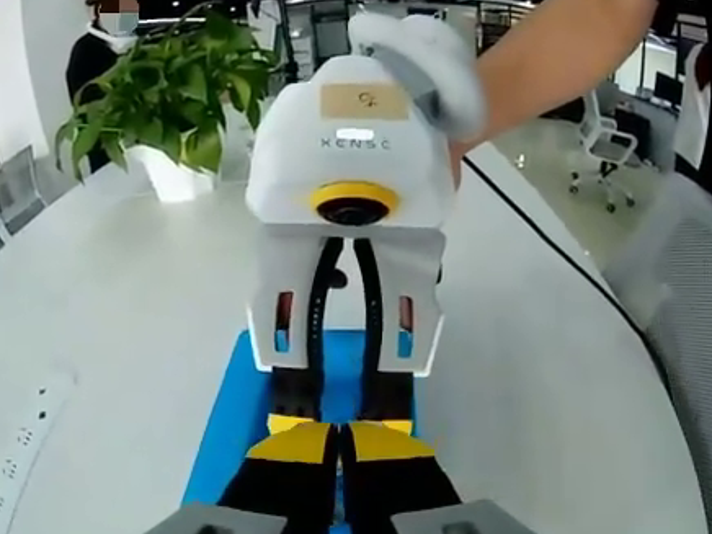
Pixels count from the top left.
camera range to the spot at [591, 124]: 1.830 metres.
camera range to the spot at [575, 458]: 0.183 metres.
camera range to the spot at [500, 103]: 0.203 metres.
